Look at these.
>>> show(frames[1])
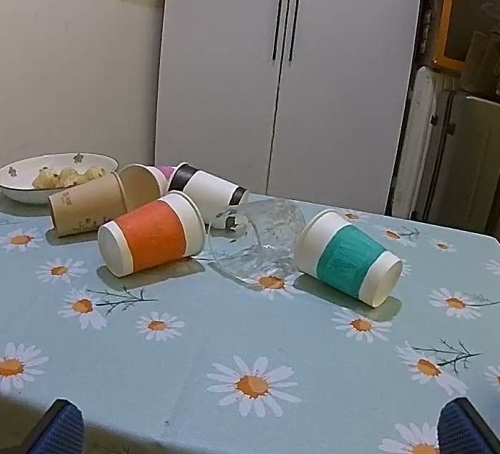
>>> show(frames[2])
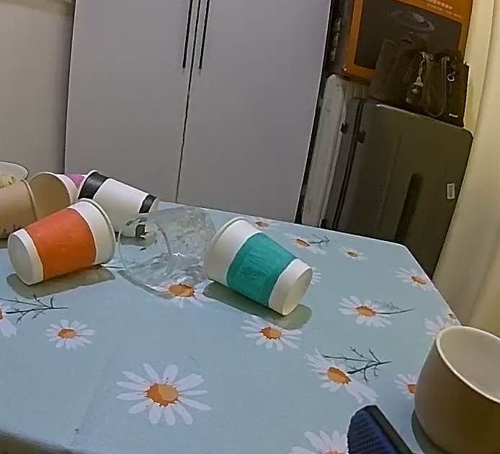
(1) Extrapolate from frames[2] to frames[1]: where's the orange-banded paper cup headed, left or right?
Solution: right
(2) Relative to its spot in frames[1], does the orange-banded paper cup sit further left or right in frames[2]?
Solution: left
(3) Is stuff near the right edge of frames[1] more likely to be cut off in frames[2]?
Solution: no
